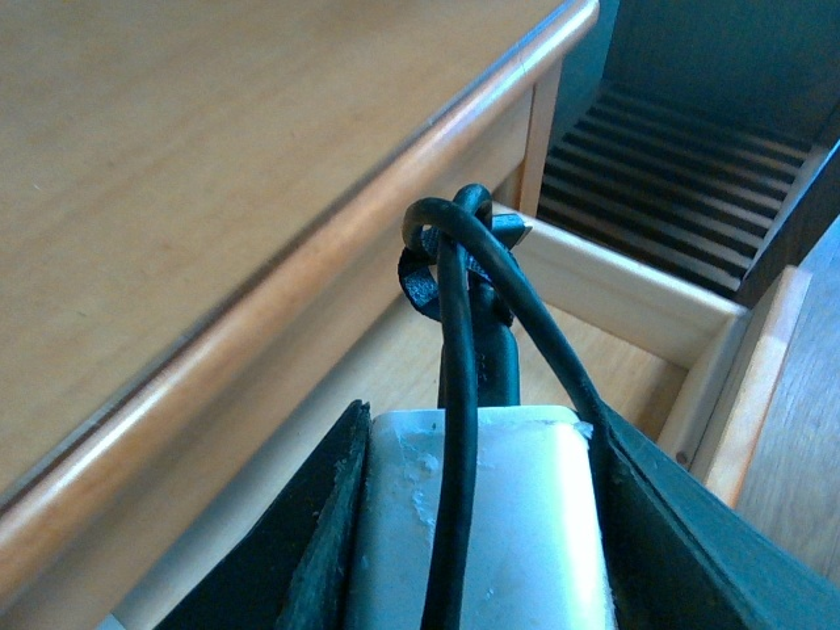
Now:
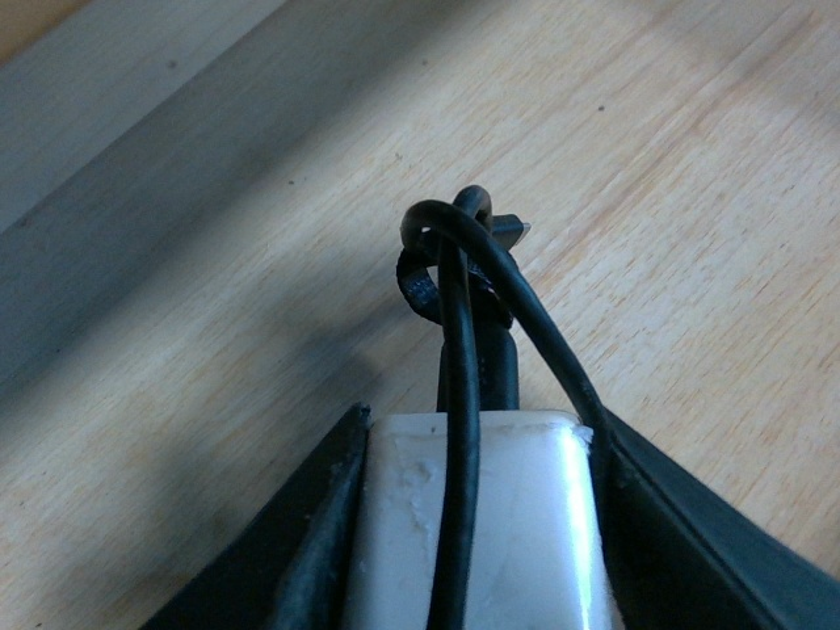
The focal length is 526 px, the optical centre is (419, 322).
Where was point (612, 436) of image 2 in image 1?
on the gripper
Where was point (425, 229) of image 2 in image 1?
on the gripper
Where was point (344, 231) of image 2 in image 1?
hidden
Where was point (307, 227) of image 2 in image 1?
hidden
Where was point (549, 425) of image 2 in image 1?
moved
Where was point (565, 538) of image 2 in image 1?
moved
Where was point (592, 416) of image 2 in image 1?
on the gripper
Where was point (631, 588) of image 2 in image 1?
on the gripper
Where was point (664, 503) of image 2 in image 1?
on the gripper
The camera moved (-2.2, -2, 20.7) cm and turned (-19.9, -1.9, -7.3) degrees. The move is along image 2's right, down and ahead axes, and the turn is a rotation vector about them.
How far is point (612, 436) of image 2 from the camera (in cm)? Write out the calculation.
Same point in image 1: it moves with the camera, so can't triangulate
Depth ≈ 8.4 cm
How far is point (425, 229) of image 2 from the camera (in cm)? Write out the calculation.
Same point in image 1: it moves with the camera, so can't triangulate
Depth ≈ 9.7 cm
